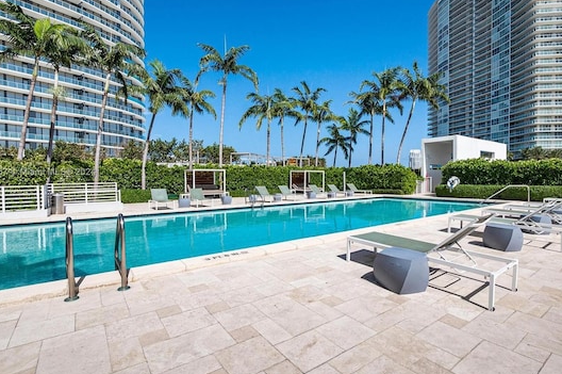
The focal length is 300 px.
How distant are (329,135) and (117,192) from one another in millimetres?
27953

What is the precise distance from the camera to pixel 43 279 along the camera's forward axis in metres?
5.96

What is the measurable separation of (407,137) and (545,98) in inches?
2951

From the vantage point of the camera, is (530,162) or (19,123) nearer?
(530,162)

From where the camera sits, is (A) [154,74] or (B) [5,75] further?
(B) [5,75]

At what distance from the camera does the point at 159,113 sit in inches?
759

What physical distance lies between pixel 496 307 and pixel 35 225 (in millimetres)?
13666

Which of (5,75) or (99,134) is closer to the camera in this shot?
(99,134)

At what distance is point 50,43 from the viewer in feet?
49.6

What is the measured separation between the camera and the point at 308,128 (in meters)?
31.0

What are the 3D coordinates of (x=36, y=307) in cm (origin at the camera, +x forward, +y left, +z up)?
(374, 281, -138)

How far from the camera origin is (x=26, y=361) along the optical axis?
268 centimetres

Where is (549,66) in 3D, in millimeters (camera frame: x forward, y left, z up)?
(71152, -69039, 30848)

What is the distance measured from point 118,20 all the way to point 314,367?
68928 millimetres

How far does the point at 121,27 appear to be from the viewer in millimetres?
57141

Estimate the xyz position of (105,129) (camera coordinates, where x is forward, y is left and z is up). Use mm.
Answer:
(54709, 30646, 10269)

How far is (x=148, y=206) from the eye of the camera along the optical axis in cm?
1567

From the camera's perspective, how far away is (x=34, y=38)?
50.6 feet

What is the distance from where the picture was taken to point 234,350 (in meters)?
2.74

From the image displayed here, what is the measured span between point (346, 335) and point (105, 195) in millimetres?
16192

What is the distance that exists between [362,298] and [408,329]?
81 cm

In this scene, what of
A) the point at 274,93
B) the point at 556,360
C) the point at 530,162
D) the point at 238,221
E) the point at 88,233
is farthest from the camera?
the point at 274,93

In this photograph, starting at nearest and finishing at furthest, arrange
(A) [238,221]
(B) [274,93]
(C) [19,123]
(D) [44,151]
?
(A) [238,221] → (B) [274,93] → (D) [44,151] → (C) [19,123]
